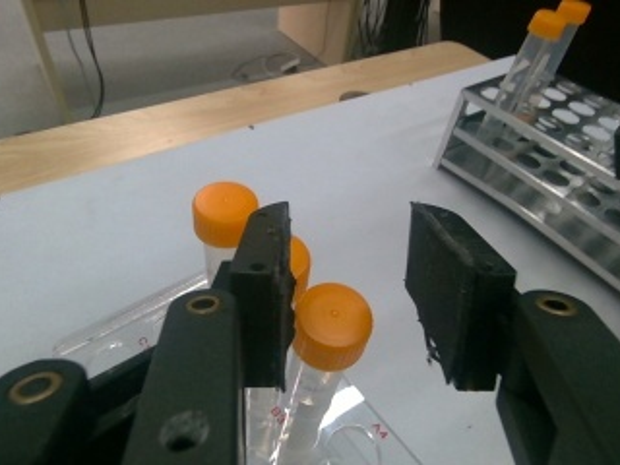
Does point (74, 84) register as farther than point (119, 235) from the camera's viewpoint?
Yes

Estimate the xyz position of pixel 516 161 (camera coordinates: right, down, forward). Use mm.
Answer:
(149, -51, 303)

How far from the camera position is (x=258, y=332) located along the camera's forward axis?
0.078 meters

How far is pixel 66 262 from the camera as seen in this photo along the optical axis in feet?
0.837

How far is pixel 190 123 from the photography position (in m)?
0.408

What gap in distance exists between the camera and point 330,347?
102mm

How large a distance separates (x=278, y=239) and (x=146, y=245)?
0.689 feet

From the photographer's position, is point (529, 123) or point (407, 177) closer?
point (529, 123)

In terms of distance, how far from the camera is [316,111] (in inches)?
16.04

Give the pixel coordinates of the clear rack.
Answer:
(119, 330)

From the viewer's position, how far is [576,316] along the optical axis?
69mm

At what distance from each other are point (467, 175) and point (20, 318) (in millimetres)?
320

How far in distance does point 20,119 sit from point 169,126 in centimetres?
147.1

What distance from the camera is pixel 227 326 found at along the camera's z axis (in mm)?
66

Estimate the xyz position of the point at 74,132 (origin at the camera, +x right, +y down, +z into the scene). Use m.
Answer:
(-0.214, -0.091, 0.379)

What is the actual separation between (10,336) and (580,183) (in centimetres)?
35.9

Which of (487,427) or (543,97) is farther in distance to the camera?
(543,97)

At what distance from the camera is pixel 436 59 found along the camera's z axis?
1.883ft
